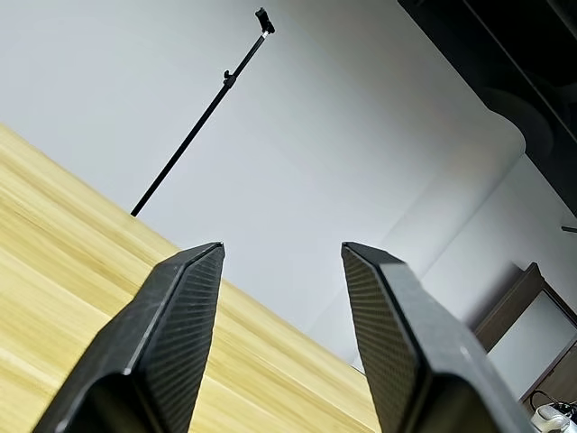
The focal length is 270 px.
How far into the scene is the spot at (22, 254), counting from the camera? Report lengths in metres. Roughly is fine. Estimated at 0.38 m.
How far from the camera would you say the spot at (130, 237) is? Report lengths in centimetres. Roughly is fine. About 64 cm from the camera.
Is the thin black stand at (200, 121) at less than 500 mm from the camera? No
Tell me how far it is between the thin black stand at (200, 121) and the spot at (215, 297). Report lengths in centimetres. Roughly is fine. Close to 80 cm.
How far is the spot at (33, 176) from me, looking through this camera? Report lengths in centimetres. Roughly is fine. 57 cm, roughly.
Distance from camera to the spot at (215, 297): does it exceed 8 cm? Yes
